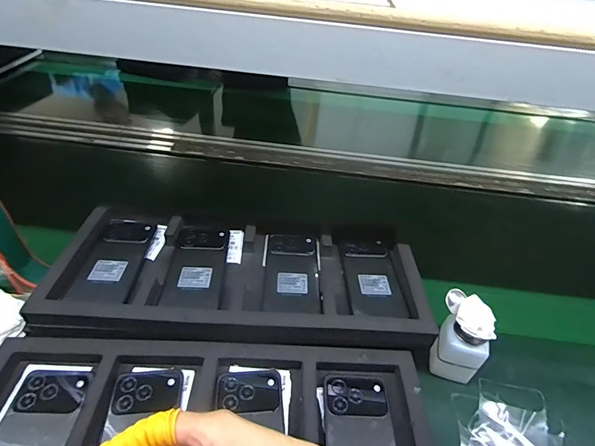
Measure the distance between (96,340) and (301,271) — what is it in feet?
0.879

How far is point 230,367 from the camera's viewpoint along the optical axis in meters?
0.448

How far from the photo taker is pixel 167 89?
137.5cm

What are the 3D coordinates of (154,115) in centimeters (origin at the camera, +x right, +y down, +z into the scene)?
(-55.3, -41.8, 143.0)

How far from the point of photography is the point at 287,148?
3.210ft

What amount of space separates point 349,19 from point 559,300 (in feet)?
2.126

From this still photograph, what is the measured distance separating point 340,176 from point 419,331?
499 millimetres

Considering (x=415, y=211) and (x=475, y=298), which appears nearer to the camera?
(x=475, y=298)

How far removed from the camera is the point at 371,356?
456mm

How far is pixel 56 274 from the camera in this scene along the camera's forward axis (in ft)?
1.513

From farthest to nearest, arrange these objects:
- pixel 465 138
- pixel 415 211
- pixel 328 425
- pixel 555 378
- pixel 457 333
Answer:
pixel 465 138 → pixel 415 211 → pixel 555 378 → pixel 457 333 → pixel 328 425

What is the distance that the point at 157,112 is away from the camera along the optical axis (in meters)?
1.428

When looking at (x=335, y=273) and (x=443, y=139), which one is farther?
(x=443, y=139)

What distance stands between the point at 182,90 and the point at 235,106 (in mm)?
227

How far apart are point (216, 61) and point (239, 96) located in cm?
100.2

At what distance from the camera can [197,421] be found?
0.213m

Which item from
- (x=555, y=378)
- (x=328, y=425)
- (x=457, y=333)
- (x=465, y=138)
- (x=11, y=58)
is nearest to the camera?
(x=328, y=425)

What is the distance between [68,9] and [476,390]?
622 millimetres

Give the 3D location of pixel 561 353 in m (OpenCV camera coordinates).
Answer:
(0.395, 0.196, 0.555)

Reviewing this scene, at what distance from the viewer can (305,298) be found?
48.4 cm

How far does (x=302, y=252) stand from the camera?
1.820 feet

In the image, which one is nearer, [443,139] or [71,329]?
[71,329]

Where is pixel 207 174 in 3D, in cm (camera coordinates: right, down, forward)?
(-21.8, -11.8, 90.0)
